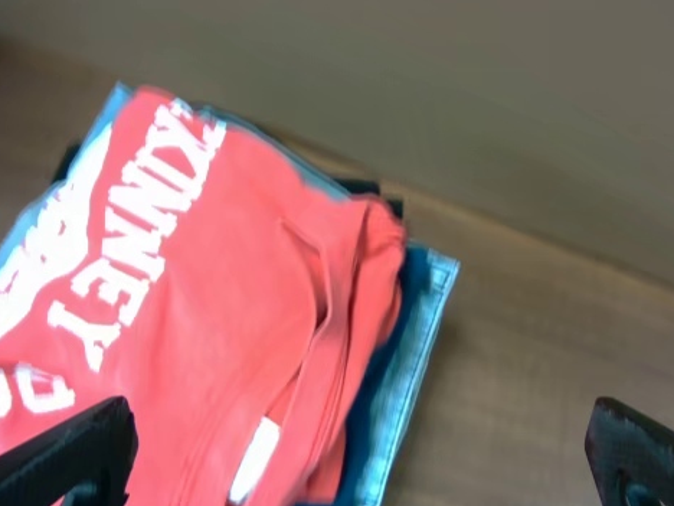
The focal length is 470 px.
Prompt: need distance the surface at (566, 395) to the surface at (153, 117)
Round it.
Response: 36cm.

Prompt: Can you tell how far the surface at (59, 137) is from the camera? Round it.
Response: 44cm.

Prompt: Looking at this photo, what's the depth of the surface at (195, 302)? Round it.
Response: 23cm.

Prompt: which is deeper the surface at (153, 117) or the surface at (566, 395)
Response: The surface at (566, 395).

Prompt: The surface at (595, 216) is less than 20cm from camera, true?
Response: No.

